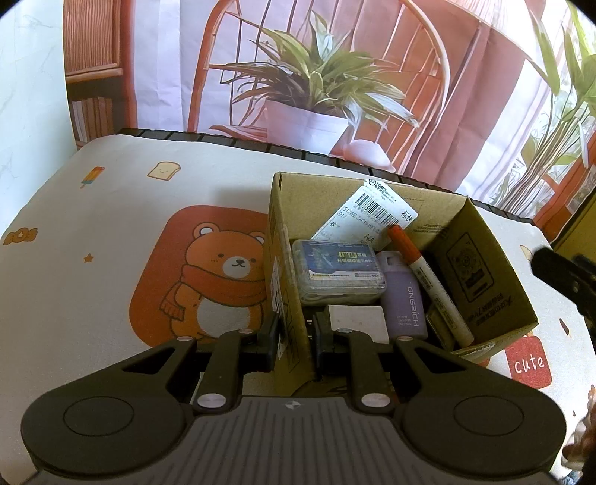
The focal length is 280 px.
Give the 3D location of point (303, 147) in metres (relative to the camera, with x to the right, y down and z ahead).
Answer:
(0.012, -0.183, 0.464)

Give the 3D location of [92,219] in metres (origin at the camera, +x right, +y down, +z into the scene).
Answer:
(-0.239, -0.037, 0.262)

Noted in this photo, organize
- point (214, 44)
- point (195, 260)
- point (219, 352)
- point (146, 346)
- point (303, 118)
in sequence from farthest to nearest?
point (303, 118) → point (214, 44) → point (195, 260) → point (146, 346) → point (219, 352)

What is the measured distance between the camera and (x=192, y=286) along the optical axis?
0.238 metres

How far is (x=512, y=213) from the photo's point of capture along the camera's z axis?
19.68 inches

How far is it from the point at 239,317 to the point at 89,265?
0.545 ft

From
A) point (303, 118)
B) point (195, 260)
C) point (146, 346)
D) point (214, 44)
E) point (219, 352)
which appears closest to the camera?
point (219, 352)

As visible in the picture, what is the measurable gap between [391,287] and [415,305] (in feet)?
0.084

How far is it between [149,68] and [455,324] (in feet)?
1.810

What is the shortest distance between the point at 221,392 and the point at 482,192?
0.601 meters

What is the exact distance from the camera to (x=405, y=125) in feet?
1.333

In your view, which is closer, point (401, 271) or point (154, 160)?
point (401, 271)

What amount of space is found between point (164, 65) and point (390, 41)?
1.175 feet

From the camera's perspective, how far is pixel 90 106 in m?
0.383

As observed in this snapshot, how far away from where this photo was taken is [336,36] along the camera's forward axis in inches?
12.29

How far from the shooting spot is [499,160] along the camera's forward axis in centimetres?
41.1

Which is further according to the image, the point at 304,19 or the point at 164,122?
the point at 164,122

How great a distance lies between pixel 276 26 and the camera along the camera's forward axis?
0.305 m

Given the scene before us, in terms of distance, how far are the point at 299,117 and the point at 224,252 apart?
0.913 feet

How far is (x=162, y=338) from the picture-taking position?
0.199 m

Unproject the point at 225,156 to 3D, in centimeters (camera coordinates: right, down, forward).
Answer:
(-10.7, -14.3, 39.3)

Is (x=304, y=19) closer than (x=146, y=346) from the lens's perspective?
No

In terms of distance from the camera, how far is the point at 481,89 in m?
0.320
